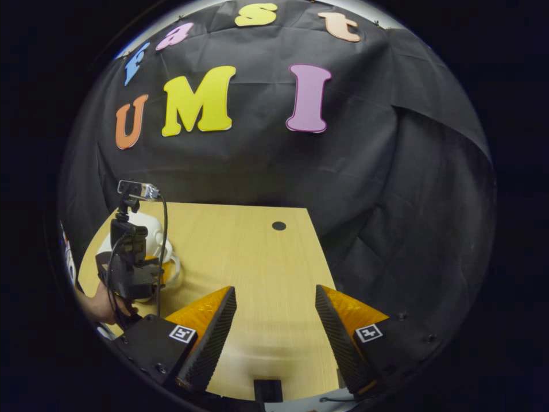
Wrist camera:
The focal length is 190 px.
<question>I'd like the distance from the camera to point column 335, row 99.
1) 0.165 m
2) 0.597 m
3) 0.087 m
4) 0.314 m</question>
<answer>2</answer>
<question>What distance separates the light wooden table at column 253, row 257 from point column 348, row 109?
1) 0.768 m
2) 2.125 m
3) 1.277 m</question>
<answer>1</answer>
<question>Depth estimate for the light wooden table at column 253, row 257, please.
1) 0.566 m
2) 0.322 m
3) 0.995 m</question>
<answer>1</answer>
